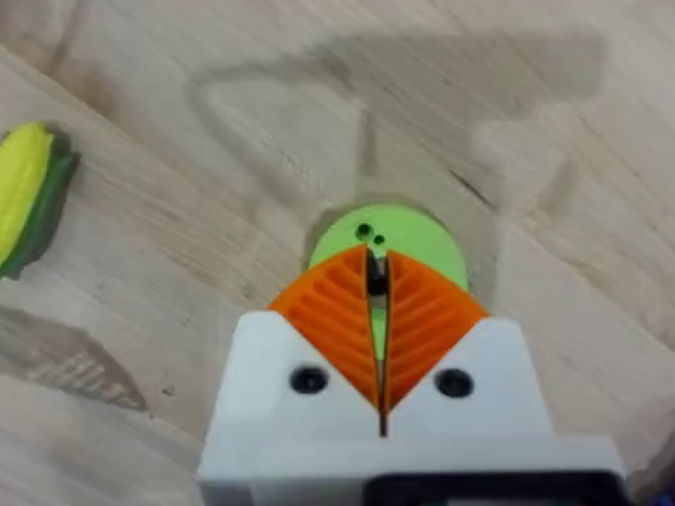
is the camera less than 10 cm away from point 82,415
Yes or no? No
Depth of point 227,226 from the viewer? 29.2 cm
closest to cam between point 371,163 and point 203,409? Point 371,163
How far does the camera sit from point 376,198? 28.5 cm
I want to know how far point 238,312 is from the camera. 30.7 cm
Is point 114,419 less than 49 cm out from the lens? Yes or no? Yes
